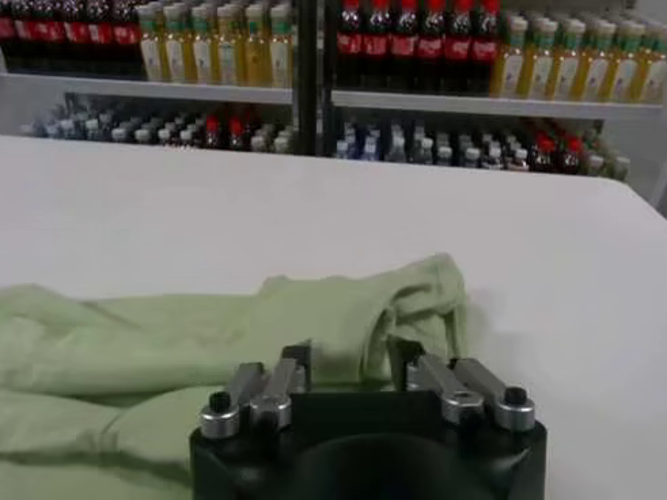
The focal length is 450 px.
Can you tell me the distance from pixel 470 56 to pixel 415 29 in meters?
0.162

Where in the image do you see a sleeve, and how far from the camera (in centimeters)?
(410,294), 27.6 centimeters

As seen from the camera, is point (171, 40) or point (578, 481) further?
point (171, 40)

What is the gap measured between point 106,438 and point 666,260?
45.4cm

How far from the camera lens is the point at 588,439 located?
0.790ft

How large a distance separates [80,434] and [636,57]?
138.8cm

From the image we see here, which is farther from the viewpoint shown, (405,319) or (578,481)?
(405,319)

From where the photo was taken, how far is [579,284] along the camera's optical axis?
364 mm

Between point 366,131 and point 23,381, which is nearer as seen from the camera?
point 23,381

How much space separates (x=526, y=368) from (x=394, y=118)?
1263 mm

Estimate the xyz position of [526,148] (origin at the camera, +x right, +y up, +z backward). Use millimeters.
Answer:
(567, 297, -1312)

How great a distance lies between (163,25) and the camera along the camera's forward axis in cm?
123.1

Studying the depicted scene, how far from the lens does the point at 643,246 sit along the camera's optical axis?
416 millimetres

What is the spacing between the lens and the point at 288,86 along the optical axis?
48.94 inches

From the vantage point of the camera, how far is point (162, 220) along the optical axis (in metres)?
0.444

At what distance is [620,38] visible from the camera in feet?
3.643

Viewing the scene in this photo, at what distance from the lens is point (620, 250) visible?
1.341 feet

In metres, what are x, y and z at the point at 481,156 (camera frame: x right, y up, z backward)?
(0.431, 0.270, -1.304)
